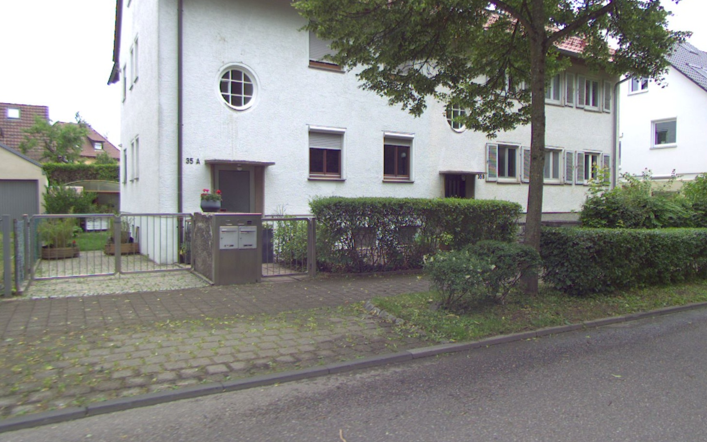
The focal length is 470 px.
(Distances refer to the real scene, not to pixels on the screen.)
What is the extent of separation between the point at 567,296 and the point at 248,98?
8.27m

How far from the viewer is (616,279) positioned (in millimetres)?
8820

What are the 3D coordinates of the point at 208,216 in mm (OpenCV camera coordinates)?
(-2584, -68, 8284)

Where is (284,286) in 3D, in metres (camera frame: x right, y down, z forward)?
(-1.18, 1.06, 8.06)

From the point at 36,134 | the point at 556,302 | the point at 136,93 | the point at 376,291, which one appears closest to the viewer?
the point at 556,302

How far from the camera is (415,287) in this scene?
842 centimetres

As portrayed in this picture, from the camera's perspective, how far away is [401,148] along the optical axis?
15583mm

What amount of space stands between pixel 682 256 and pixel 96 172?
27.5 metres

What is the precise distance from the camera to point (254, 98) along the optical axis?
11.7 m

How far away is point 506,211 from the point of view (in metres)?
12.0

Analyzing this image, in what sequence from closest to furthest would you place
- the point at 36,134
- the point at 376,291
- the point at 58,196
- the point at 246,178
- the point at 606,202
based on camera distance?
the point at 376,291
the point at 246,178
the point at 606,202
the point at 58,196
the point at 36,134

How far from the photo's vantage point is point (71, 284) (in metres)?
7.60

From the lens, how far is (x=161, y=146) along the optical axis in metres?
10.5

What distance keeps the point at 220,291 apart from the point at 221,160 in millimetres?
4328

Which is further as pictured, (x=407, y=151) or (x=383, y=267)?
(x=407, y=151)

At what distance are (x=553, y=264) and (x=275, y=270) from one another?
5.26 meters

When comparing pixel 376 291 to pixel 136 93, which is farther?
pixel 136 93

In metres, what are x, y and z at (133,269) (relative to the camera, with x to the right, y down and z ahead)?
(-4.18, 0.89, 8.84)

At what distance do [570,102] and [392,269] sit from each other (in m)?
12.1

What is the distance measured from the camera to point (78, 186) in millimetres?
18758

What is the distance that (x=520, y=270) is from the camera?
6.94m

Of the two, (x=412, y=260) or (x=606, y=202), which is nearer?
(x=412, y=260)

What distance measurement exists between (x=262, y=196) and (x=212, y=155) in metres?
1.56
